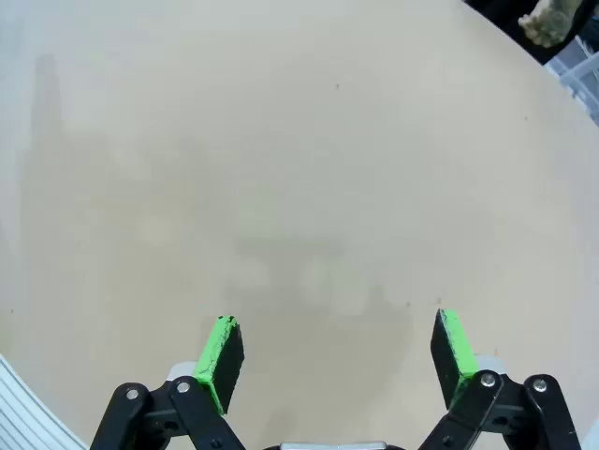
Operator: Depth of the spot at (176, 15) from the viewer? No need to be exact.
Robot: 26 centimetres
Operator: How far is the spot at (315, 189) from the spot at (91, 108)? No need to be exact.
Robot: 20 centimetres
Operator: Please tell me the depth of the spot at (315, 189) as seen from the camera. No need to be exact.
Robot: 24 centimetres
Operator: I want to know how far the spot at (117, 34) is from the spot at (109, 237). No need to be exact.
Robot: 20 centimetres
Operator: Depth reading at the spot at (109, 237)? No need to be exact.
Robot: 22 centimetres
